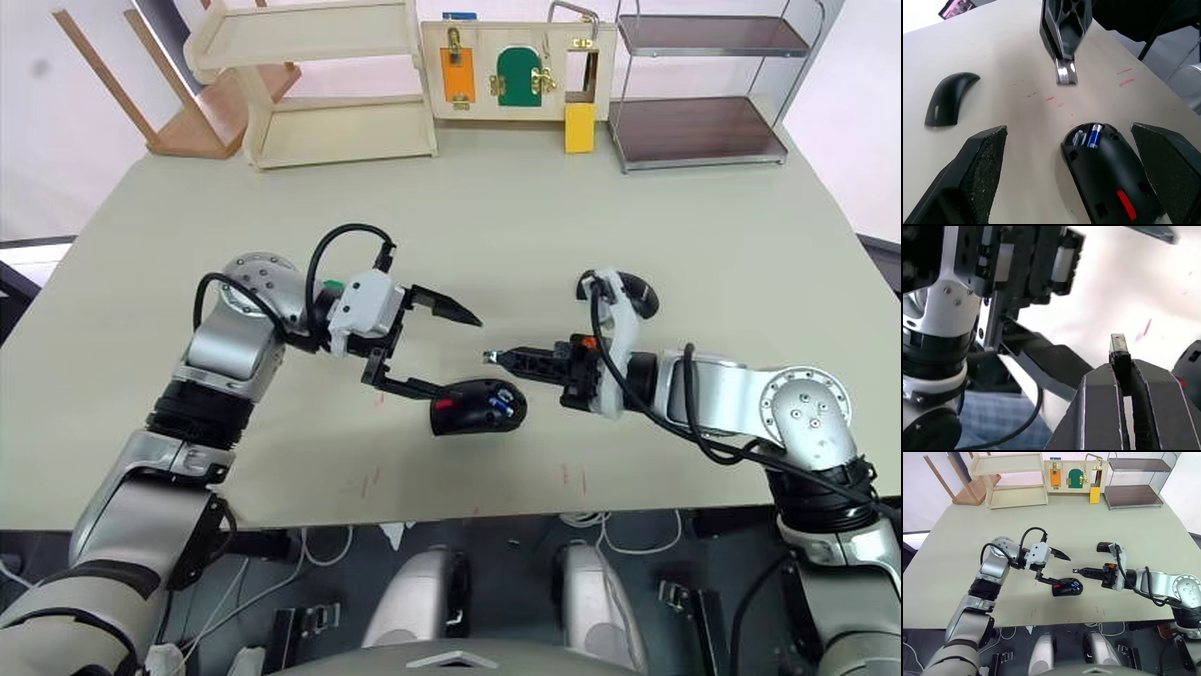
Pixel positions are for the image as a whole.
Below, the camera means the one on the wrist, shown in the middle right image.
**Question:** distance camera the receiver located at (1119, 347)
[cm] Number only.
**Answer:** 10.0

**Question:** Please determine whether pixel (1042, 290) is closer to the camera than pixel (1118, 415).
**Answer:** no

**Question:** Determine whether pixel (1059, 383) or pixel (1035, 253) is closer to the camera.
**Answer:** pixel (1059, 383)

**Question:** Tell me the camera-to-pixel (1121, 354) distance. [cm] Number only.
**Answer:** 9.1

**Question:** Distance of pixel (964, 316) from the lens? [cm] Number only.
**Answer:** 26.5

